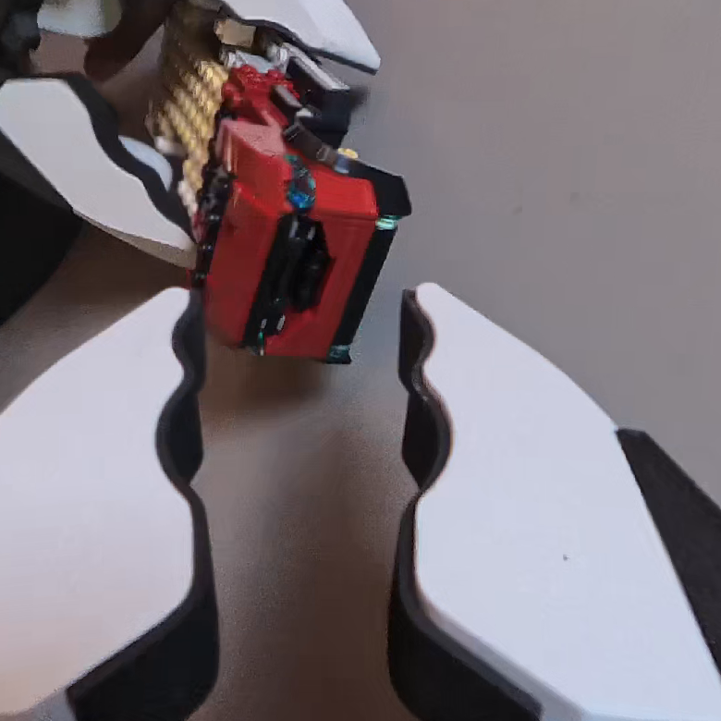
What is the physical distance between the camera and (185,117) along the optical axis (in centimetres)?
24.3

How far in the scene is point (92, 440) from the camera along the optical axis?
0.090 m

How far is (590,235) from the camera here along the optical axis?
17.4 cm

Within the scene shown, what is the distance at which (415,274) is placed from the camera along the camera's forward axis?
0.204m

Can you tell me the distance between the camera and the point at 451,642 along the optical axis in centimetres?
7.0

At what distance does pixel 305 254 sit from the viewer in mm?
162

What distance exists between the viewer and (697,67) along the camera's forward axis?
0.171 m

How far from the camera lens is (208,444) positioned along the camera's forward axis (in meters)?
0.236

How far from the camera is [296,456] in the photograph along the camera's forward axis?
0.209 metres
